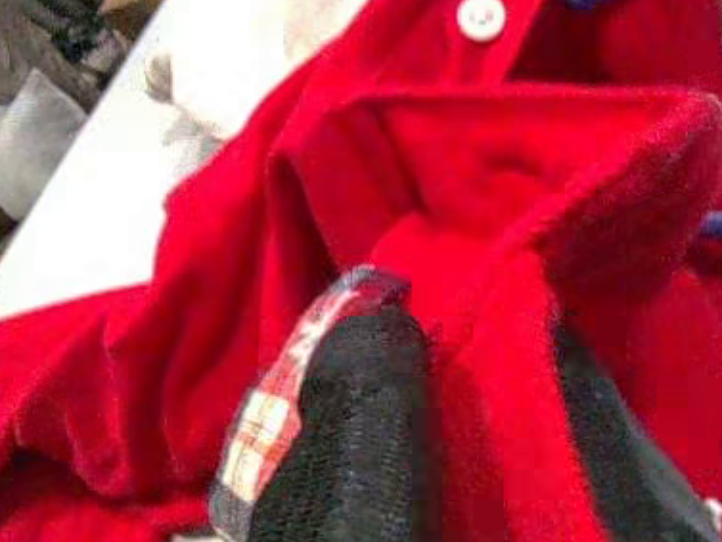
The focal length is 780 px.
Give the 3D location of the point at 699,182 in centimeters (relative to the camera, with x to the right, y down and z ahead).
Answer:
(4.0, -1.0, 9.0)

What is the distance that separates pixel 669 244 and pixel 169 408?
7.01 inches

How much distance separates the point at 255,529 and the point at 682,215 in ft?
0.208

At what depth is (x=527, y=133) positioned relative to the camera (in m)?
0.106

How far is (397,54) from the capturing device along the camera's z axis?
16.4cm

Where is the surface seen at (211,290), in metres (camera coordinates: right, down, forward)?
(-0.043, 0.006, 0.222)

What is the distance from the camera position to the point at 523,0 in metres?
0.146

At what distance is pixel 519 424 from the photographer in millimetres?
64

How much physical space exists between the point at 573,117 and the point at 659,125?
0.049 feet

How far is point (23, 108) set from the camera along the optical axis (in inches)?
44.71

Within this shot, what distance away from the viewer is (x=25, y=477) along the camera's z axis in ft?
1.088

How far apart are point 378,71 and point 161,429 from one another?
145mm

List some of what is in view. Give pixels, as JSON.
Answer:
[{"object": "red shirt", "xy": [533, 211]}]

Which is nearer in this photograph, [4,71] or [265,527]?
[265,527]

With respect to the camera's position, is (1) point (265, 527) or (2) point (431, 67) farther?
(2) point (431, 67)

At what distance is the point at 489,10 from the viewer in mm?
151

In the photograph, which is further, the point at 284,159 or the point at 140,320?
the point at 140,320

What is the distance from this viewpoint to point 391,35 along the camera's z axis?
6.43 inches
